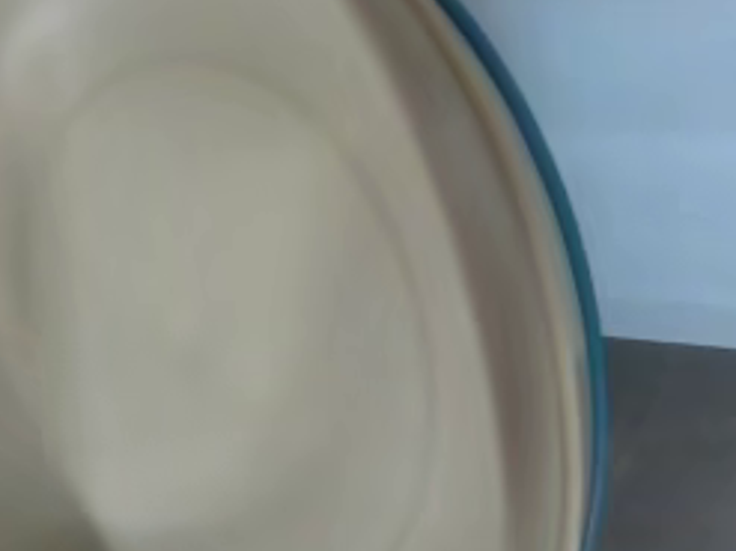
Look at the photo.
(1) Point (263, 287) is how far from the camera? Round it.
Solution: 20 centimetres
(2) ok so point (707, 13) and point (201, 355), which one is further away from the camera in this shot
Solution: point (201, 355)
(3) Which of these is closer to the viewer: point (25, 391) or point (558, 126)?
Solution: point (558, 126)
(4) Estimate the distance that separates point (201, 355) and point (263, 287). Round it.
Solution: 2 centimetres
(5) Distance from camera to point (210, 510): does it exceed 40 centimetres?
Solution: nope
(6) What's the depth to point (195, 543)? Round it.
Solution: 22 centimetres
